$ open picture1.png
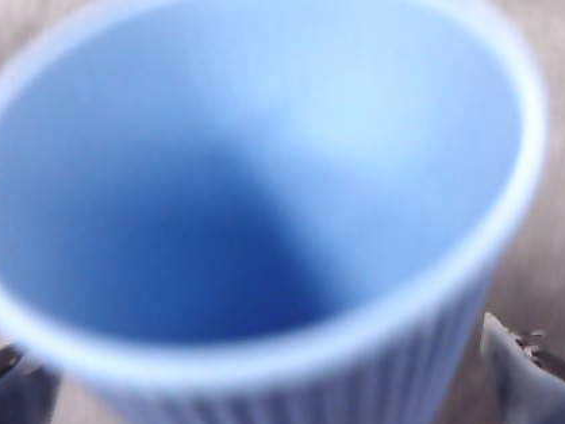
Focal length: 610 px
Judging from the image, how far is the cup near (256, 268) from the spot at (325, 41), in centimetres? 6.4
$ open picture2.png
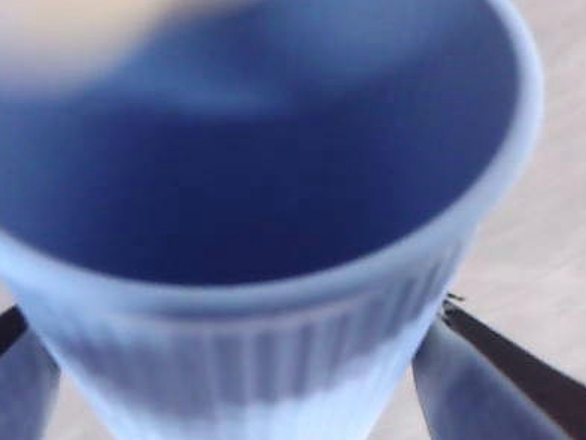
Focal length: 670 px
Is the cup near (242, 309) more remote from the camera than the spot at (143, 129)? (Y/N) N
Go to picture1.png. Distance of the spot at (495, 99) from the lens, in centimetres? 8.7
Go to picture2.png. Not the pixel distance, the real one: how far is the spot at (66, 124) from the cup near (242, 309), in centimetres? 6.5
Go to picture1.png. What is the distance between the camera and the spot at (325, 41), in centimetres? 11.2
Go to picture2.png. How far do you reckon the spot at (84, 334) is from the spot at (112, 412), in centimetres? 2.8
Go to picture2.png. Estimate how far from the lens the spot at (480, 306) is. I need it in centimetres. 37.8
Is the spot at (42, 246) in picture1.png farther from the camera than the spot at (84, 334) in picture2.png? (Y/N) Y
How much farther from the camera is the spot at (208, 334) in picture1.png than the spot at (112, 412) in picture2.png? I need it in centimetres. 5.7
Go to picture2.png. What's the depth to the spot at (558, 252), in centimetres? 40.4
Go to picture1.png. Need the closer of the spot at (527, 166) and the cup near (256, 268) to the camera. spot at (527, 166)
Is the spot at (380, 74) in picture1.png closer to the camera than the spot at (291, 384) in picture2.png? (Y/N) N
